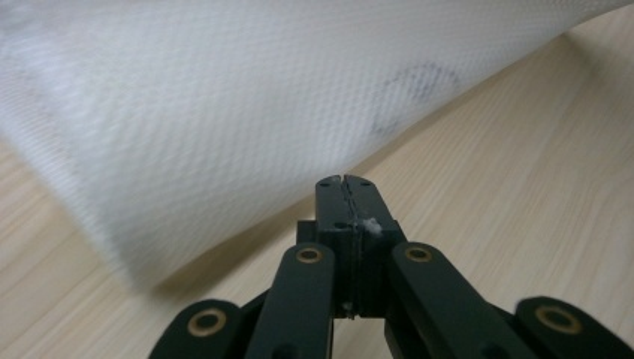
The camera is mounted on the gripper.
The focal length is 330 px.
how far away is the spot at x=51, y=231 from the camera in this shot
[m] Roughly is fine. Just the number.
0.14
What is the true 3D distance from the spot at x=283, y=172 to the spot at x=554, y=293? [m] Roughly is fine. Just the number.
0.13
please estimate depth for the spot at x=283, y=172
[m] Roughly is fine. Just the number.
0.12
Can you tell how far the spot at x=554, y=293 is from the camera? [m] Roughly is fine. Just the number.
0.14
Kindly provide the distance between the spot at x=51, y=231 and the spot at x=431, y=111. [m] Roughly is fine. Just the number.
0.19
